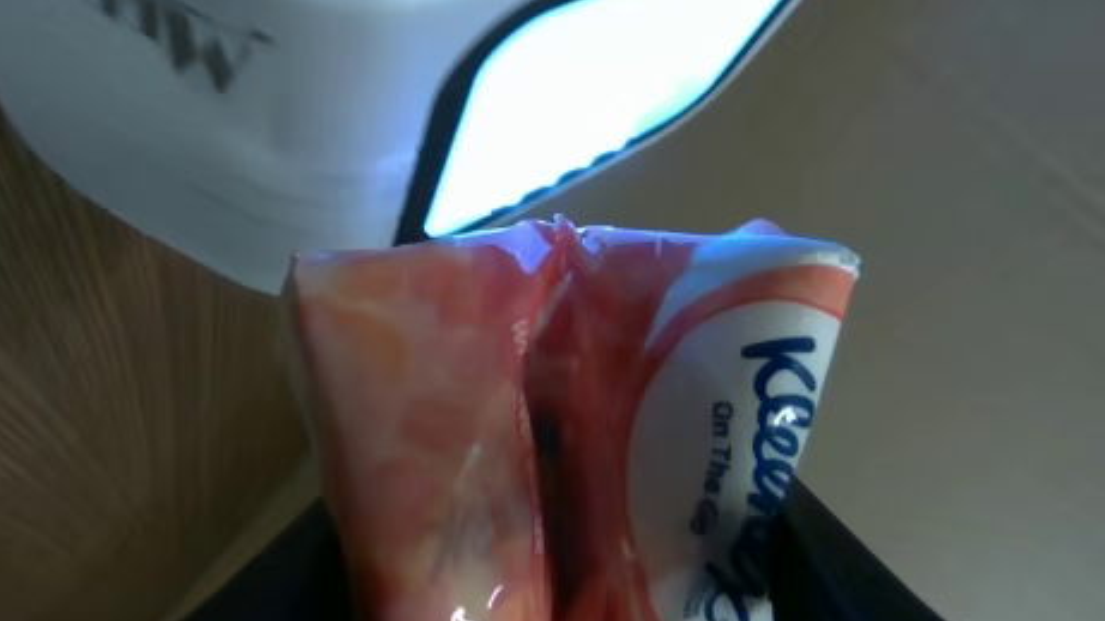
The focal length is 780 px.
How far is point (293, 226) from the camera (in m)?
0.110
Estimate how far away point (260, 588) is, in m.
0.063
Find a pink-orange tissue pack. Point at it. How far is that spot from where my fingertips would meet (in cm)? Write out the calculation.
Where the fingertips would meet: pixel (561, 495), depth ≈ 9.5 cm
Pink-orange tissue pack: pixel (564, 372), depth ≈ 8.0 cm
Forward = object depth - fingertip depth = 8.0 - 9.5 = -1.5 cm
Right of the fingertips ≈ 0.0 cm
Down from the fingertips ≈ -1.8 cm
Total distance = √(forward² + right² + down²) = √((-1.5)² + 0.0² + (-1.8)²) = 2.3 cm
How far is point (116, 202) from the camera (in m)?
0.130
